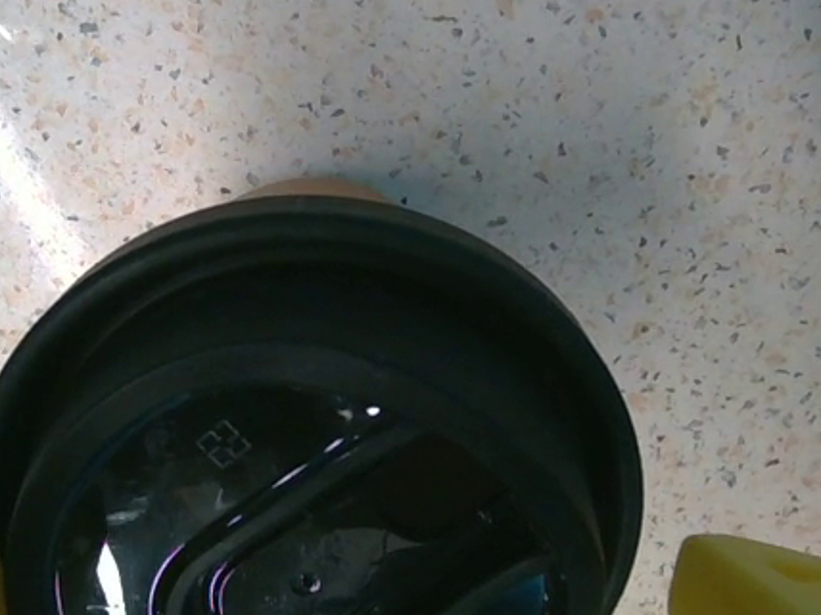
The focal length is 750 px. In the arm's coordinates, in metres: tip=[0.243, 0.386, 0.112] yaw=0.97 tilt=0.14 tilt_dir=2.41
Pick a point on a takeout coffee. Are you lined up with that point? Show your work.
Takeout coffee: at (304, 497)
Spot straight below the gripper: (336, 571)
Error right in the picture ≈ -0.003 m
Error up in the picture ≈ 0.014 m
Picture right, in the arm's axes = (cos(yaw), sin(yaw)) = (cos(0.97), sin(0.97)) = (0.565, 0.825)
Picture up, in the arm's axes = (-sin(yaw), cos(yaw)) = (-0.825, 0.565)
Move = error right × picture right + error up × picture up = -0.003 × (0.565, 0.825) + 0.014 × (-0.825, 0.565) = (-0.013, 0.005) m
New position = tip + move = (0.243, 0.386) + (-0.013, 0.005) = (0.230, 0.391) m
Length of the move = √((-0.013)² + 0.005²) = 0.014 m
Lined up (within 0.02 m)? 0.014 < 0.02, so yes
